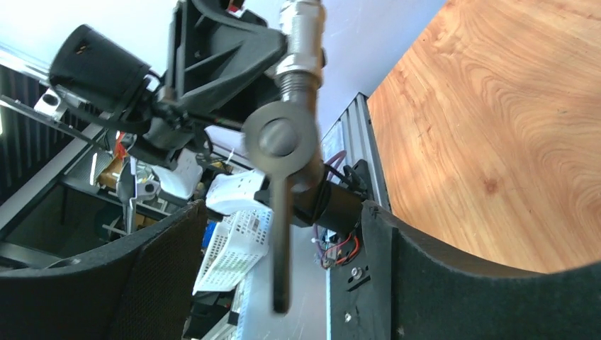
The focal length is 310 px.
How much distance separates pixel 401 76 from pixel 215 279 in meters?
0.66

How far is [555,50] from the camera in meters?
0.26

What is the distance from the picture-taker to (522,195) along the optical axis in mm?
235

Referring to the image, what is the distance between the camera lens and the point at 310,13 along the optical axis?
6.27 inches

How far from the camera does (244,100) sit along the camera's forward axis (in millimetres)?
225

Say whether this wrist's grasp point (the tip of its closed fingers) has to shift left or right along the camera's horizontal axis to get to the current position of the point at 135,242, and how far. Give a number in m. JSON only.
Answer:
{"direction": "left", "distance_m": 0.043}

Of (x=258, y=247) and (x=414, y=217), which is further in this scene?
(x=258, y=247)

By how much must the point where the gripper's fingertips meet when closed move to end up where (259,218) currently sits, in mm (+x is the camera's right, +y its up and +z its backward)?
(-89, -104, -601)

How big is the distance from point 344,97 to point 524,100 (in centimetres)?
41.1

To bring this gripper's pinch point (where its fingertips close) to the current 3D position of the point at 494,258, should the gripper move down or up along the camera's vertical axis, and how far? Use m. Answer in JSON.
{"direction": "down", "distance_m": 0.051}

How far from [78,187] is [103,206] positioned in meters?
0.40

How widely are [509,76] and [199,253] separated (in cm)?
32.7

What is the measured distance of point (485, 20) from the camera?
36.7 cm

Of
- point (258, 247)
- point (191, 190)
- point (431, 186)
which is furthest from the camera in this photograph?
point (258, 247)

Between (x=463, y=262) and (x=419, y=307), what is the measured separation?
0.02 metres

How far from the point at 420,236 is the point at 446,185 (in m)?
0.24

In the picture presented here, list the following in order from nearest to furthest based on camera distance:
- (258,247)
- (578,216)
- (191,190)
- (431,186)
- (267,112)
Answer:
(267,112) < (578,216) < (431,186) < (191,190) < (258,247)

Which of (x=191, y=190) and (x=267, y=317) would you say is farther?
(x=267, y=317)

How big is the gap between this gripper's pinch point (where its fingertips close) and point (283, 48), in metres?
0.08

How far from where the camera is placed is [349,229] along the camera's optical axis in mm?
406

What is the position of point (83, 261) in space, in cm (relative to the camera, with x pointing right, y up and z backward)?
(-5.3, -2.3, -7.4)

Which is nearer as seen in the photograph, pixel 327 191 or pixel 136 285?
pixel 136 285

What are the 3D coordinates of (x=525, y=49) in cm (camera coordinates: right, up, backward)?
(22.2, 11.6, -29.4)

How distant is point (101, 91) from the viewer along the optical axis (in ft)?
0.83

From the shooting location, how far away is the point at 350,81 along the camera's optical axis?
2.068 ft

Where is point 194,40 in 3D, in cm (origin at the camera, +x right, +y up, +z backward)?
(-7.1, 8.8, -21.0)

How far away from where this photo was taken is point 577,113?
224 mm
